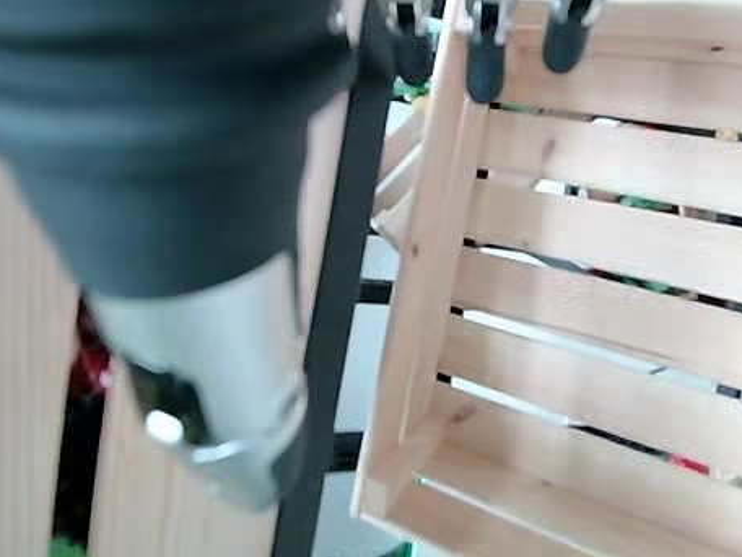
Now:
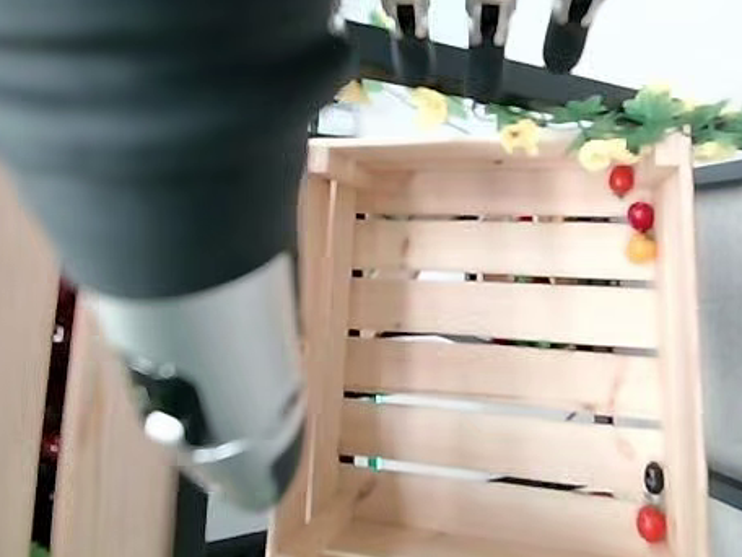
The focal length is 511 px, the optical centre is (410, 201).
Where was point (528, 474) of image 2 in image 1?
[667, 447]
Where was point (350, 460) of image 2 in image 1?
[447, 379]
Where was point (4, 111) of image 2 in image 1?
on the gripper
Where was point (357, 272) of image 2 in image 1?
[482, 173]
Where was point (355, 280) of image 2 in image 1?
[479, 183]
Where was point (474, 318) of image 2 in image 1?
[627, 252]
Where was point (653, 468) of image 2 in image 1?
out of view
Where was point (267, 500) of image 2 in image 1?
on the gripper
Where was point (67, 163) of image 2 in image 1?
on the gripper
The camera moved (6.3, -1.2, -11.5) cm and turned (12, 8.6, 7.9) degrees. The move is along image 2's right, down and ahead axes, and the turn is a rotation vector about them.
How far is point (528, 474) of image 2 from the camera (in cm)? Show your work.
In image 1: (667, 447)
Lens distortion: small
With the camera's turn undone = (667, 447) rotated by (-12, -8.6, -7.9) degrees = (641, 534)
Shift in x = 641 − 528 = 113 px
Pixels from centre = 641 − 410 = 231 px
Depth = (focal length × move right − pixels from centre × move ahead) ÷ shift = (511 × 6.3 − 231 × (-11.5)) ÷ 113 = (3219.3 − (-2656.5)) ÷ 113 = 5875.8 ÷ 113 = 52.0 cm
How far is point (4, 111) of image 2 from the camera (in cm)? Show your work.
In image 1: it moves with the camera, so can't triangulate
Depth ≈ 5.8 cm
